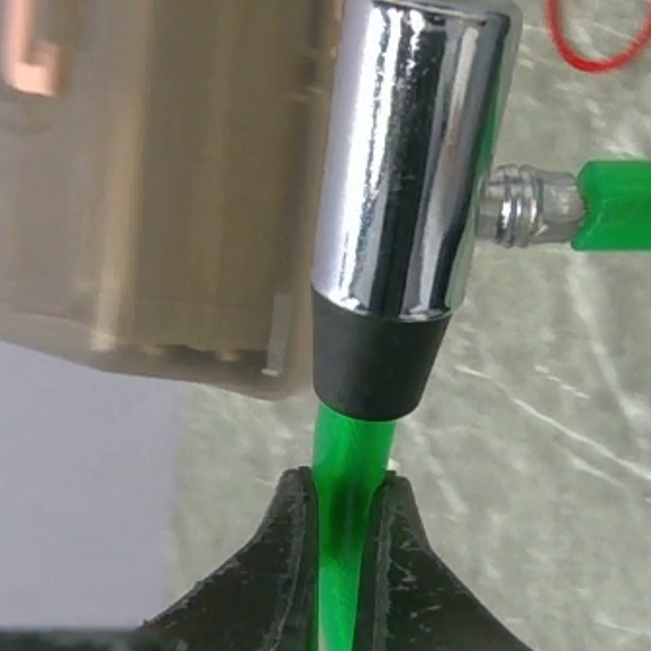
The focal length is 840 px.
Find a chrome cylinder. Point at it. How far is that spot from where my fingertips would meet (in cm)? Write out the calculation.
Where the fingertips would meet: pixel (359, 492), depth: about 14.9 cm
Chrome cylinder: pixel (428, 34), depth: about 9.2 cm
Ahead = object depth - fingertip depth = 9.2 - 14.9 = -5.7 cm
Right of the fingertips: about 1.0 cm
Down from the fingertips: about -5.7 cm
Distance = sqrt(ahead^2 + right^2 + down^2) = sqrt((-5.7)^2 + 1.0^2 + (-5.7)^2) = 8.1 cm
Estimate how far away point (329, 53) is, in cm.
42.9
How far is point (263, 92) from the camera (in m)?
0.430
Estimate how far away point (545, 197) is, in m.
0.110
